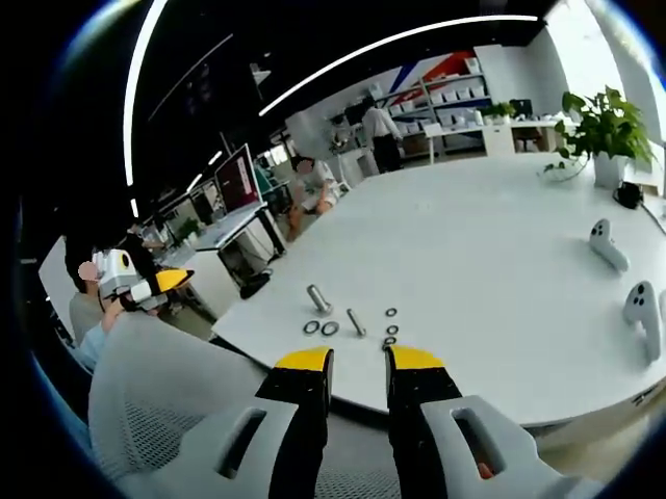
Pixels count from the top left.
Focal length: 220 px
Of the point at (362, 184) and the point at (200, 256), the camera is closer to the point at (362, 184).
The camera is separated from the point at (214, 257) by 1.89m.
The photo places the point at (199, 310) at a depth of 2.47m.
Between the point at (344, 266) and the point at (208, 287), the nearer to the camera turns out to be the point at (344, 266).
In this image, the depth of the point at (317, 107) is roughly 4.98m.
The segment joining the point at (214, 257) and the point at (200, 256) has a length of 0.16m.
